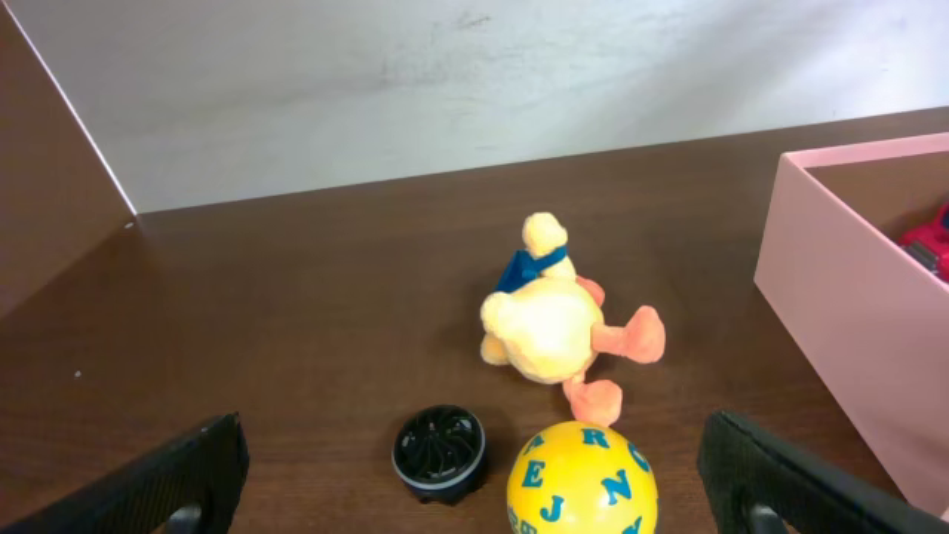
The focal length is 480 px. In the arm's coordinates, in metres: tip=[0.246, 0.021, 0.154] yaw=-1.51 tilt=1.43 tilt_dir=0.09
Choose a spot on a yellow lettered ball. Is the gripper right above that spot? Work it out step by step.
Yellow lettered ball: pixel (582, 482)
Spot straight below the gripper: below the image
Gap right in the image ≈ 0.029 m
Gap up in the image ≈ 0.059 m
Image right, in the arm's axes = (cos(yaw), sin(yaw)) = (cos(-1.51), sin(-1.51)) = (0.061, -0.998)
Image up, in the arm's axes = (-sin(yaw), cos(yaw)) = (0.998, 0.061)
Move = gap right × image right + gap up × image up = 0.029 × (0.061, -0.998) + 0.059 × (0.998, 0.061) = (0.061, -0.025) m
New position = tip + move = (0.246, 0.021) + (0.061, -0.025) = (0.307, -0.004) m
Distance to move = √(0.061² + (-0.025)²) = 0.066 m
Lined up (within 0.02 m)? 0.066 ≥ 0.02, so no
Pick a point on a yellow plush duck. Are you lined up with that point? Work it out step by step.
Yellow plush duck: pixel (549, 334)
Spot straight below the gripper: below the image
Gap right in the image ≈ 0.025 m
Gap up in the image ≈ 0.155 m
Image right, in the arm's axes = (cos(yaw), sin(yaw)) = (cos(-1.51), sin(-1.51)) = (0.061, -0.998)
Image up, in the arm's axes = (-sin(yaw), cos(yaw)) = (0.998, 0.061)
Move = gap right × image right + gap up × image up = 0.025 × (0.061, -0.998) + 0.155 × (0.998, 0.061) = (0.156, -0.015) m
New position = tip + move = (0.246, 0.021) + (0.156, -0.015) = (0.402, 0.006) m
Distance to move = √(0.156² + (-0.015)²) = 0.157 m
Lined up (within 0.02 m)? 0.157 ≥ 0.02, so no
